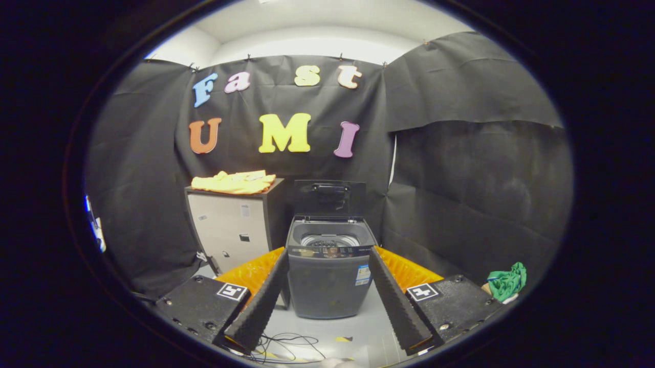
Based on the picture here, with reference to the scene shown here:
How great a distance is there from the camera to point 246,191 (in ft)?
1.674

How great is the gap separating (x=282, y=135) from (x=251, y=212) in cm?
71.2

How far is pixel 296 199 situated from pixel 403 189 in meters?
0.705

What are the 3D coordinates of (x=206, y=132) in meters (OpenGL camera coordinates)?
(-0.958, 0.472, -0.917)

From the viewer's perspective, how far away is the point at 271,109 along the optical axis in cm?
97.5

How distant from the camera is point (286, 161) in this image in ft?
3.641

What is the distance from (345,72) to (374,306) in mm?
1855

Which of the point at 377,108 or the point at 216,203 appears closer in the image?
the point at 216,203

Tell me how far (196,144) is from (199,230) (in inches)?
34.06

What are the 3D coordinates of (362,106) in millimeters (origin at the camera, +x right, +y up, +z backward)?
(220, 674, -1068)

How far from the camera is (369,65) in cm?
96.4

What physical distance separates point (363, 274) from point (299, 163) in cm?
89.3

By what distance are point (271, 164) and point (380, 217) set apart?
36.28 inches

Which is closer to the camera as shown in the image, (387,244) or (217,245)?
(217,245)

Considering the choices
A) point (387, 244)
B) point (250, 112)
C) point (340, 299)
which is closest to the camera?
point (340, 299)

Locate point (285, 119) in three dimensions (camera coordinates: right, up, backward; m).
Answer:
(-0.318, 0.523, -1.015)

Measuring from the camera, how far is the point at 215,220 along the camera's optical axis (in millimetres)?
524

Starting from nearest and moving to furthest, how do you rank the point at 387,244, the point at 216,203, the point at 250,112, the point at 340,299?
the point at 216,203, the point at 340,299, the point at 250,112, the point at 387,244

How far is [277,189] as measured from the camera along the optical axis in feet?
2.259

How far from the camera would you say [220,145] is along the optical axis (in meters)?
0.972

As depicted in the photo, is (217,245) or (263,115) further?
(263,115)

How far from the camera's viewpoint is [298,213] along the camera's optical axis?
2.629ft

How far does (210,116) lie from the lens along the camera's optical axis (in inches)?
34.87
